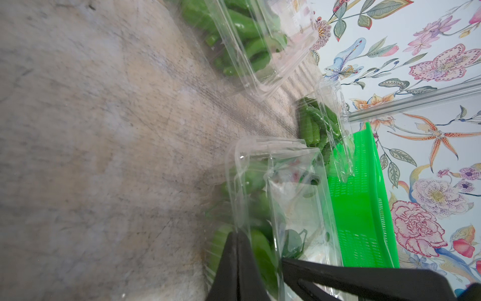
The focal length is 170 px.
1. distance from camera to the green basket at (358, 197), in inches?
11.9
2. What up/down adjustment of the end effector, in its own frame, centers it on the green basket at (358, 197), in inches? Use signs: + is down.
4.9
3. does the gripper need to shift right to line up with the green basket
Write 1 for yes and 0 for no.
1
